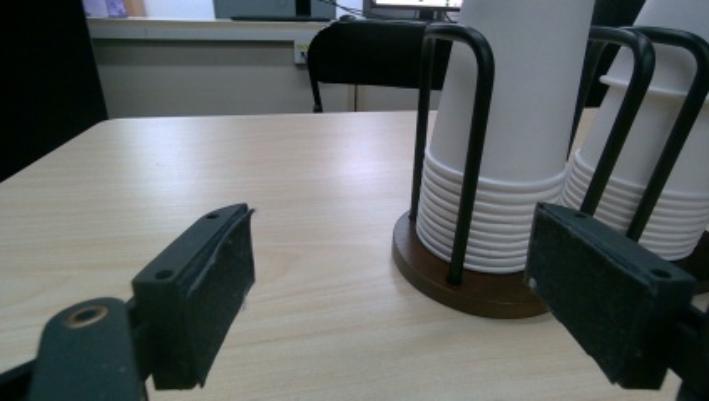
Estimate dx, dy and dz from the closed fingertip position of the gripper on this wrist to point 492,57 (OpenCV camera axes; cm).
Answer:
(4.4, -6.3, 2.7)

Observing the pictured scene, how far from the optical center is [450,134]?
18.2 centimetres

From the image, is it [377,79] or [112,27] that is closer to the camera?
[377,79]

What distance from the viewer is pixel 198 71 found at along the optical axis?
140.7 centimetres

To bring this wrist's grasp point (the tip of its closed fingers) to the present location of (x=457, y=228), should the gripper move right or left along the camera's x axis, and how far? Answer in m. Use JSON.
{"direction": "right", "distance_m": 0.040}

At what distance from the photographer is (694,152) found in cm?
18.1

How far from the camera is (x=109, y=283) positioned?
0.20 meters

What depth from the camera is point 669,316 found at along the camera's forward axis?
62mm

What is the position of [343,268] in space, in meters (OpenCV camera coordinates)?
(-0.007, 0.040, 0.218)

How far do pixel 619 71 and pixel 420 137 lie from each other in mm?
116

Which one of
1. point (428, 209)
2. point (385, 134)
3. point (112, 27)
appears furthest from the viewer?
point (112, 27)

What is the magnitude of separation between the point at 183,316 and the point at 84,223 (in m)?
0.25

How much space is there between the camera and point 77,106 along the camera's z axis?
1021 millimetres

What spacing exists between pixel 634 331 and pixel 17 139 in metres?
1.16

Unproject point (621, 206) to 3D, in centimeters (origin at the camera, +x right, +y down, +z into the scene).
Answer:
(14.9, 0.3, 20.2)

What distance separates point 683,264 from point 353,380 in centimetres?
19.9

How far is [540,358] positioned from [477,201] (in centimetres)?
7.7

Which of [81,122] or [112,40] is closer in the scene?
[81,122]

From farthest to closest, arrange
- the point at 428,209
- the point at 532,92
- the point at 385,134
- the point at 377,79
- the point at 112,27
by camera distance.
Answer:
the point at 112,27
the point at 377,79
the point at 385,134
the point at 428,209
the point at 532,92

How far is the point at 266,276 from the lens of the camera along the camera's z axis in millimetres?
210

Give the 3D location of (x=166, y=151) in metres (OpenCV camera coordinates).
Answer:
(-0.200, -0.052, 0.383)

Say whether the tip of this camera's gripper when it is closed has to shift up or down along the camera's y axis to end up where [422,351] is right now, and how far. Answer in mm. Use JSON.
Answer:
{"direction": "down", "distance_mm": 62}

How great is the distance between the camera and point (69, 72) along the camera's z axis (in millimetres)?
984

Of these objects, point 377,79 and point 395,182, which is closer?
point 395,182

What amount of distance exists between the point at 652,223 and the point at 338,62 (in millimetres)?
928

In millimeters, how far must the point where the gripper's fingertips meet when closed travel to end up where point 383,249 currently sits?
125

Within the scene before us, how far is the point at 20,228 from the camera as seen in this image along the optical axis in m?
0.25
